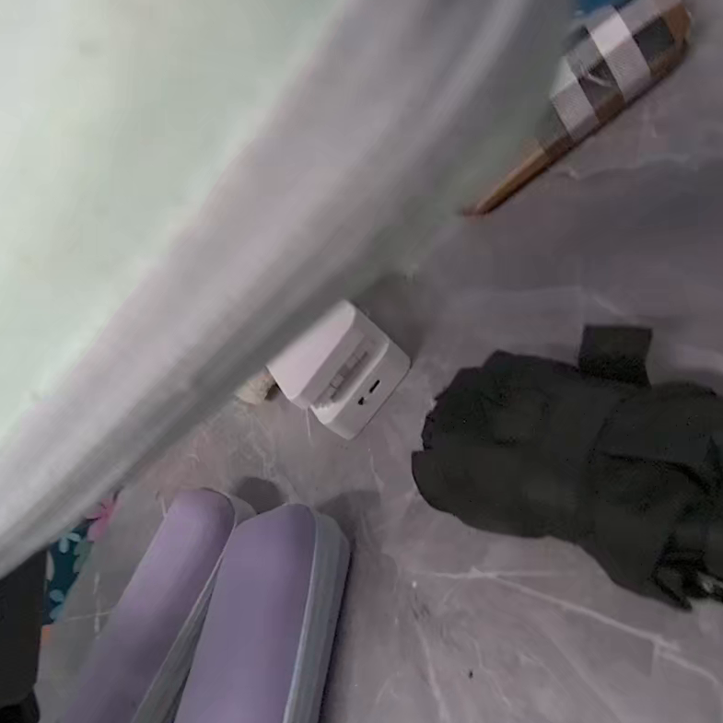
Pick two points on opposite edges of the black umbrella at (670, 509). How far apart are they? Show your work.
Actual span ≈ 7.4 cm
Edge pixels: (659, 603), (686, 382)
Span in the image = sqrt((686 - 659)^2 + (603 - 382)^2) = 223 px
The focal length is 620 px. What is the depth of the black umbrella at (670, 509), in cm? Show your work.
Distance = focal length * actual span / span in the image = 620 * 7.4 / 223 = 20.6 cm
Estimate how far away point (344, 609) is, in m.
0.343
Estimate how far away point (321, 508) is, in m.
0.393
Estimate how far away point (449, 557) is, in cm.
31.0
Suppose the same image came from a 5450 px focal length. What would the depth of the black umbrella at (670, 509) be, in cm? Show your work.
Distance = focal length * actual span / span in the image = 5450 * 7.4 / 223 = 180.9 cm
